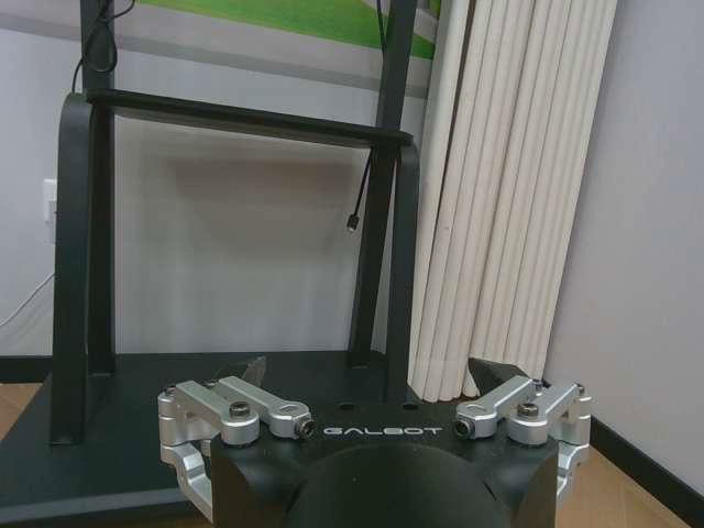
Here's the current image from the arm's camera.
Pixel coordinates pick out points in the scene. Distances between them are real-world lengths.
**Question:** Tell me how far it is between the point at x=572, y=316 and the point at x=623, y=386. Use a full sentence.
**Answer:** The real-world distance between the point at x=572, y=316 and the point at x=623, y=386 is approximately 0.186 m.

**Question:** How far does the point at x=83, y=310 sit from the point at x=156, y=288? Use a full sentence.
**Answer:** The point at x=156, y=288 and the point at x=83, y=310 sit about 0.318 m from each other.

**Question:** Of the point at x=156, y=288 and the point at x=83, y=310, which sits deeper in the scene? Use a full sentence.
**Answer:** Between the point at x=156, y=288 and the point at x=83, y=310, the greater distance from the camera belongs to the point at x=156, y=288.

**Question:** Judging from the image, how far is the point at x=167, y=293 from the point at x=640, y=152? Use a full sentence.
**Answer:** The estimated distance from the point at x=640, y=152 to the point at x=167, y=293 is 1.027 m.

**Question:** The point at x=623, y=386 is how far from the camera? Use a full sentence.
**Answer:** The point at x=623, y=386 lies at roughly 0.877 m from the camera.

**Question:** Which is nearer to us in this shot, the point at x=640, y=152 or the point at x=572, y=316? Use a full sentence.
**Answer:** Of the point at x=640, y=152 and the point at x=572, y=316, the shallower in depth is the point at x=640, y=152.

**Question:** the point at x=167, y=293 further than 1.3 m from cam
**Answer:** No.

